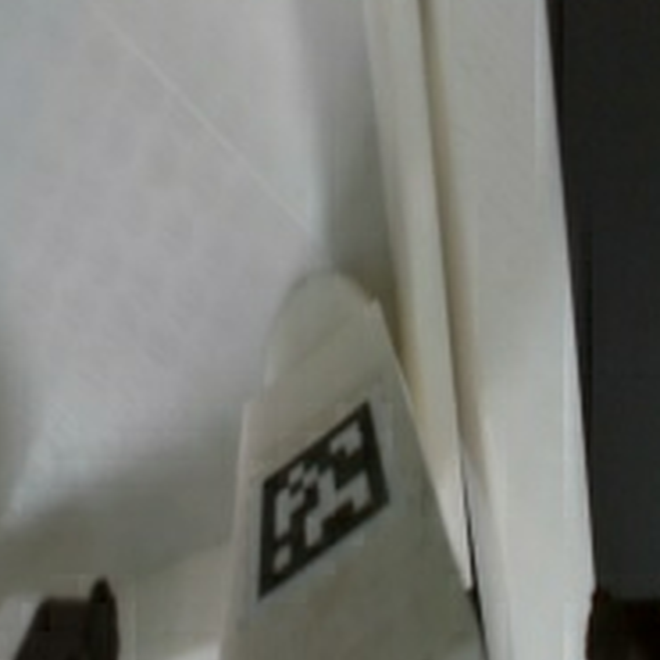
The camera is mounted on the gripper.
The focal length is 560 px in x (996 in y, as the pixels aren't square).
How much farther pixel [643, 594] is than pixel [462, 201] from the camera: 56 mm.
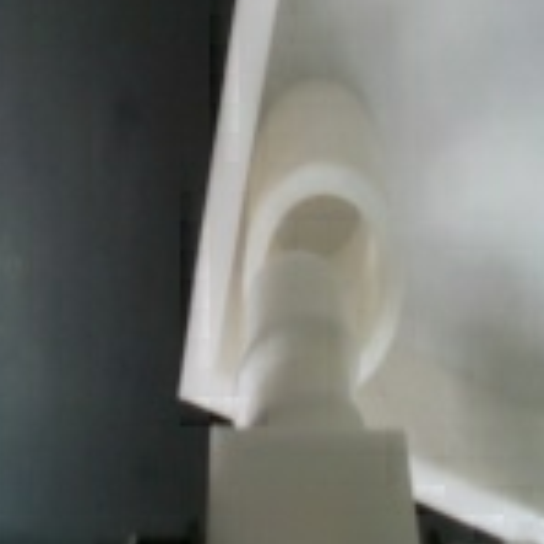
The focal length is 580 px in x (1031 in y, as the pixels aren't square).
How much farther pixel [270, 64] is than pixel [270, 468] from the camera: 56 mm.
